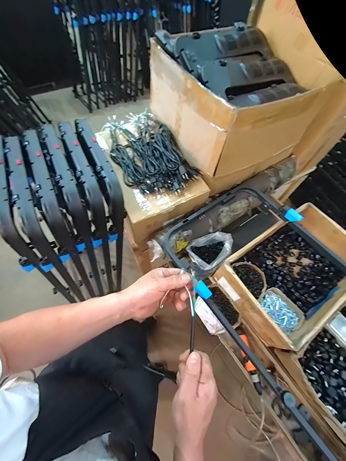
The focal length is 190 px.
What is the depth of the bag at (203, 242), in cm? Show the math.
Endpoints: (189, 256), (233, 239)
Physical size: about 20.6 cm
Size in the image = sqrt((233 - 189)^2 + (256 - 239)^2) = 47 px
Depth = focal length * physical size / size in the image = 190 * 20.6 / 47 = 83.3 cm
